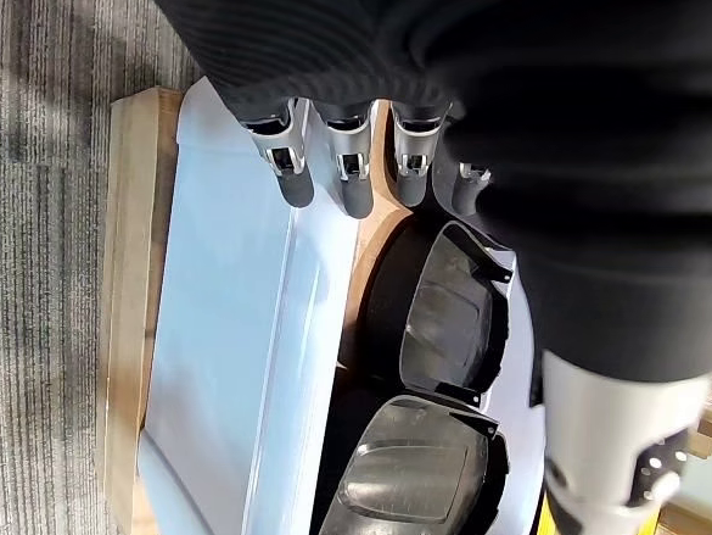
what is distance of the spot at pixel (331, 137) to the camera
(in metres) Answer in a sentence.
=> The distance from the camera to the spot at pixel (331, 137) is 0.148m.
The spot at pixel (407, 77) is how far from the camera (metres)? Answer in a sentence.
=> In this image, the depth of the spot at pixel (407, 77) is roughly 0.072m.
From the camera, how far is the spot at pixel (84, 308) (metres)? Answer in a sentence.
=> Looking through the camera, the spot at pixel (84, 308) is about 0.601m away.
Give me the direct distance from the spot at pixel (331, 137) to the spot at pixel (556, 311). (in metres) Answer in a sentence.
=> The direct distance between the spot at pixel (331, 137) and the spot at pixel (556, 311) works out to 0.112m.
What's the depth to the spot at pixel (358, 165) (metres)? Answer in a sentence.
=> In this image, the depth of the spot at pixel (358, 165) is roughly 0.156m.
